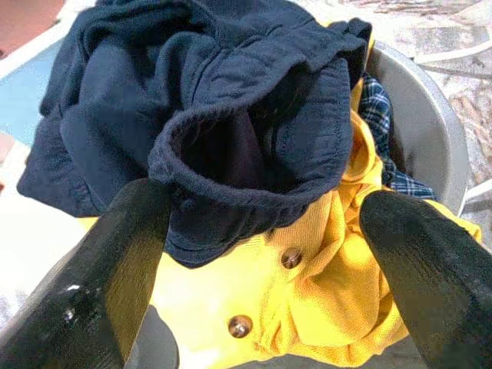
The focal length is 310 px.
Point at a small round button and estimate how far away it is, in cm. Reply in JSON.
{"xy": [240, 324], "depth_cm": 15.9}
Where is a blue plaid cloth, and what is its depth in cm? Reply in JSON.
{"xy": [374, 108], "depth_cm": 29.7}
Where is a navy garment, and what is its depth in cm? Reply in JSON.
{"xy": [262, 90], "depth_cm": 13.6}
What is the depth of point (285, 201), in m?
0.10
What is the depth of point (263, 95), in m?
0.14
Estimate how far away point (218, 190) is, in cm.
9.0
